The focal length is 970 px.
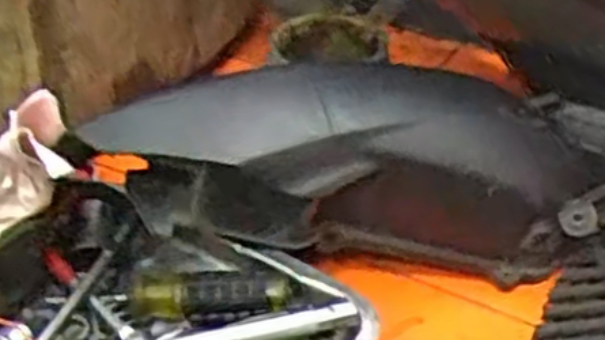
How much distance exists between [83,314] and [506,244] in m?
0.287

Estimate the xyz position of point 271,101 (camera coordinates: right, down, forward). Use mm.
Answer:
(-22, -47, 672)

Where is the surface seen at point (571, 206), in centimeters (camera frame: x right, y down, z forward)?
(18.0, 2.4, 64.4)

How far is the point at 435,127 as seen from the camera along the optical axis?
0.663 m

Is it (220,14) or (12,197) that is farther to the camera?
(220,14)

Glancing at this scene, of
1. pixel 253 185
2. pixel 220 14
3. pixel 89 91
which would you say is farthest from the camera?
pixel 220 14

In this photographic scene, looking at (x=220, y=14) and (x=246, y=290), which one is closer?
(x=246, y=290)

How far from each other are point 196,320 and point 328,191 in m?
0.119

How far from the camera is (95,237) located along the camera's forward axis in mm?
683

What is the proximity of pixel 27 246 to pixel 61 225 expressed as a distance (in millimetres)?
37

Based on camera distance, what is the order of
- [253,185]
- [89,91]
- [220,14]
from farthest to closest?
[220,14] → [89,91] → [253,185]

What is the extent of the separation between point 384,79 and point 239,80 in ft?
0.330

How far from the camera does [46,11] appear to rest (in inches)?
28.16

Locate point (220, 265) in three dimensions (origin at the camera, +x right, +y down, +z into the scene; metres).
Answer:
(-0.054, 0.064, 0.651)

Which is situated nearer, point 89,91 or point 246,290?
point 246,290

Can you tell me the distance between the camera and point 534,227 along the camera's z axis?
662 millimetres

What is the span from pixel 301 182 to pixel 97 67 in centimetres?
22.9

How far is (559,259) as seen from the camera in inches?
26.18

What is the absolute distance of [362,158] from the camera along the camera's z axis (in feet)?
2.069

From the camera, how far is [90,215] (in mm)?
683

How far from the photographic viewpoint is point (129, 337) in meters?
0.615

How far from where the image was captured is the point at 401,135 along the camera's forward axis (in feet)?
2.136

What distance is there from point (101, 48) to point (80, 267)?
0.629 ft
